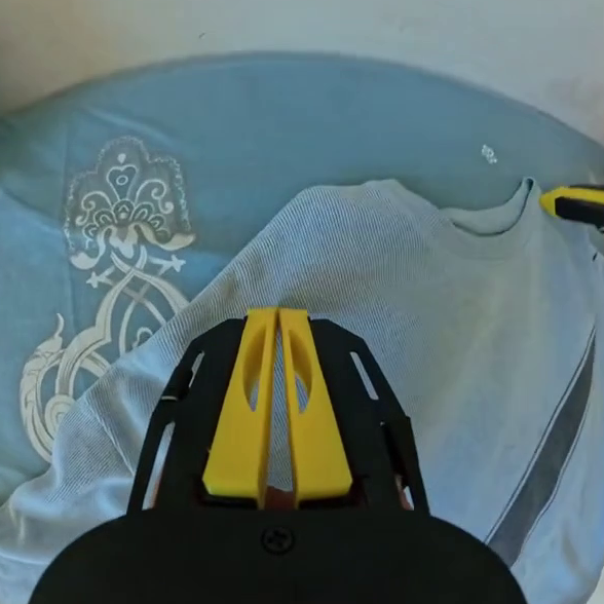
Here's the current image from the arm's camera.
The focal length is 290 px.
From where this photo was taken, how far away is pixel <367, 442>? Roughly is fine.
3 in

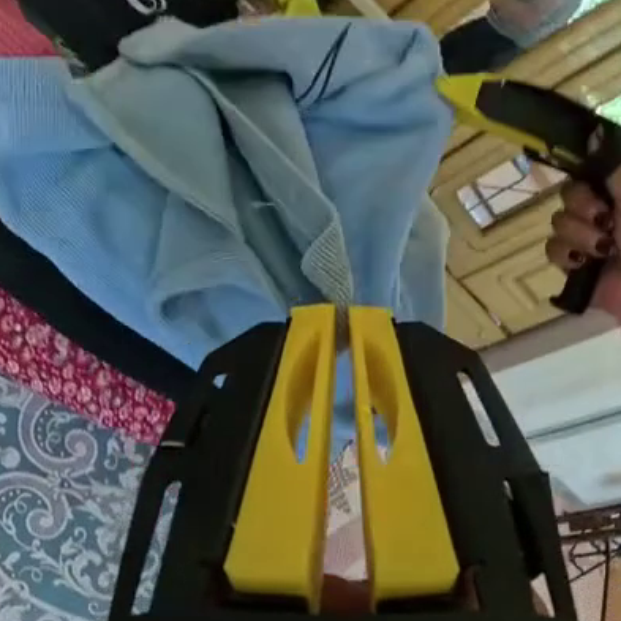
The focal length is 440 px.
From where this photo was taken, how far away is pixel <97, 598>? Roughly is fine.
13 in

